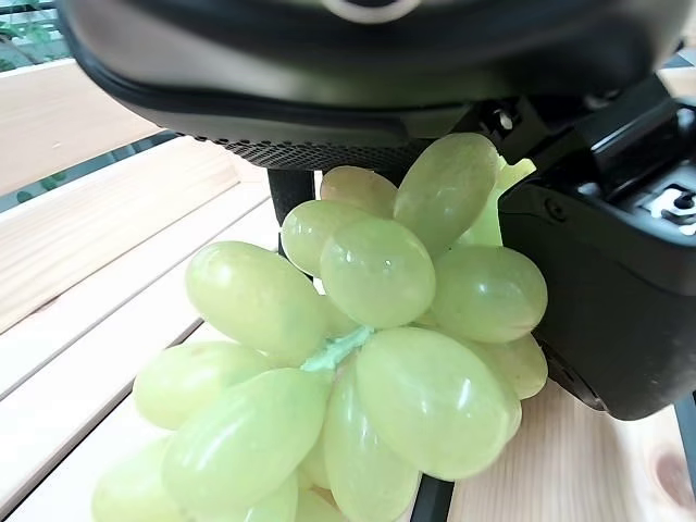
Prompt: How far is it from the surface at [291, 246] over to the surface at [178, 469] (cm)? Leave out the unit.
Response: 5.0

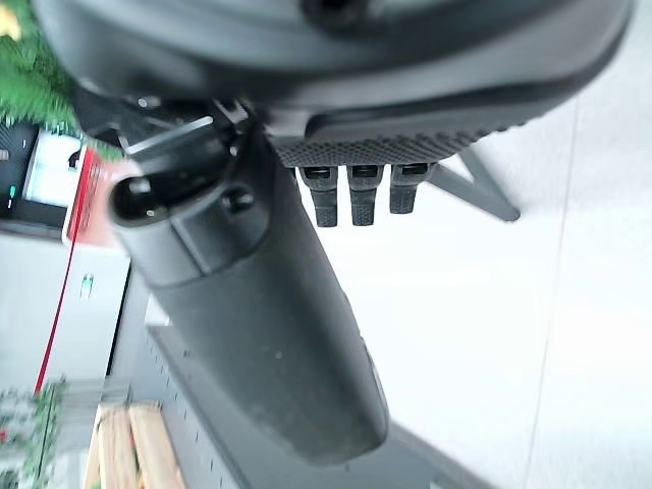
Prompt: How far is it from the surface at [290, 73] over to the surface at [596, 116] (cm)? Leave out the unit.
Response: 66.5

